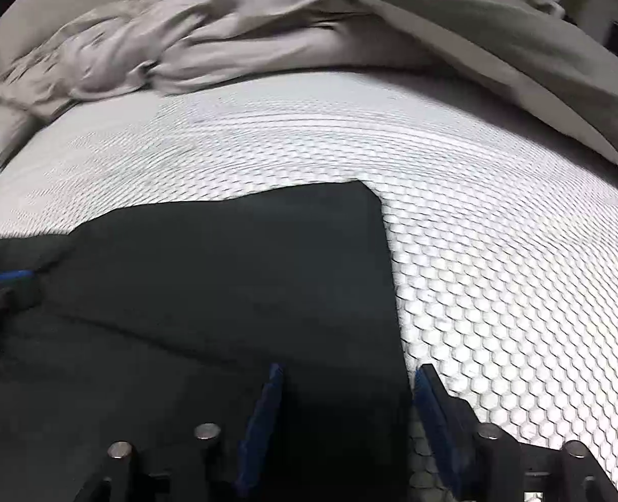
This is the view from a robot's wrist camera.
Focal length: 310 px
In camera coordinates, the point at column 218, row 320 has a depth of 12.7 cm.
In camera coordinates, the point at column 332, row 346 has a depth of 11.8 cm.
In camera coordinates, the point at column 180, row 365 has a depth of 11.6 cm.
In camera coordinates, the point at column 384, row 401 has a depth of 10.2 cm.
